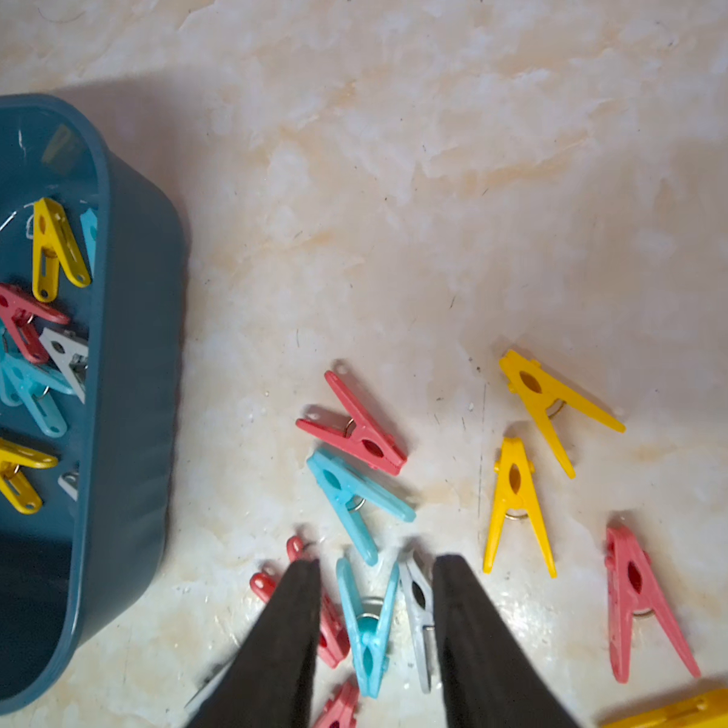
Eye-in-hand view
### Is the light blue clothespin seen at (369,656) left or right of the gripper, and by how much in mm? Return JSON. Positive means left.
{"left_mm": 5}

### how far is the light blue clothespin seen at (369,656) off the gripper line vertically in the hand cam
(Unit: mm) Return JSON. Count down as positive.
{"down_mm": 114}

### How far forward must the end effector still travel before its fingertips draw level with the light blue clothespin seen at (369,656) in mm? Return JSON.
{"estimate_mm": 52}

